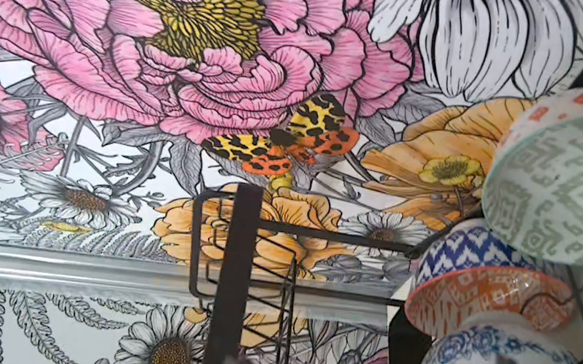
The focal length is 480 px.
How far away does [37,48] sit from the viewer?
16.12 inches

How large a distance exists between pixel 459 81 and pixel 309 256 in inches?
15.20

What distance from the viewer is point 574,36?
31.9 centimetres

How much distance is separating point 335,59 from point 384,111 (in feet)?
0.241

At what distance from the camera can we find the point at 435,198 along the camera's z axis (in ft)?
1.765

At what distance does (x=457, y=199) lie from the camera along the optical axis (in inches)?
20.99

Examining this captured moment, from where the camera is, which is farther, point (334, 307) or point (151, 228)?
point (334, 307)

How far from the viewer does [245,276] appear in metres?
0.303

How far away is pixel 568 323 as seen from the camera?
303mm

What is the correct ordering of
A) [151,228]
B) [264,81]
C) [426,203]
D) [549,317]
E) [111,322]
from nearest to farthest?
1. [549,317]
2. [264,81]
3. [426,203]
4. [151,228]
5. [111,322]

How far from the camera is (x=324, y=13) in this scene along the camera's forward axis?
1.106ft

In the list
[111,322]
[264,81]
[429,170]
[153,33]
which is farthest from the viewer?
[111,322]

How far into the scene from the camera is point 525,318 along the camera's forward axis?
0.290m

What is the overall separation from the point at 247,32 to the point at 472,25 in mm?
169

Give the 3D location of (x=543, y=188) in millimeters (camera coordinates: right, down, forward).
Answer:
(149, 4, 268)

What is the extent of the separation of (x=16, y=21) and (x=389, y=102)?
29.5 centimetres

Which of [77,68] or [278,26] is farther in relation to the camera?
[77,68]

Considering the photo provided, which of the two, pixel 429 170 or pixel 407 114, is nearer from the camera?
pixel 407 114

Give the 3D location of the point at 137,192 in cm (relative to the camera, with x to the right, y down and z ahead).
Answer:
(-16.9, 0.6, 59.2)

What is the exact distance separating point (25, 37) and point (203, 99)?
0.452 feet

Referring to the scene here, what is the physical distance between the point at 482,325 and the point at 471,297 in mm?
18

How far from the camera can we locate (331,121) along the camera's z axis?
0.442 meters

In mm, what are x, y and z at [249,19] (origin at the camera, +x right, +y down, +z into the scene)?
(-30, -112, 351)
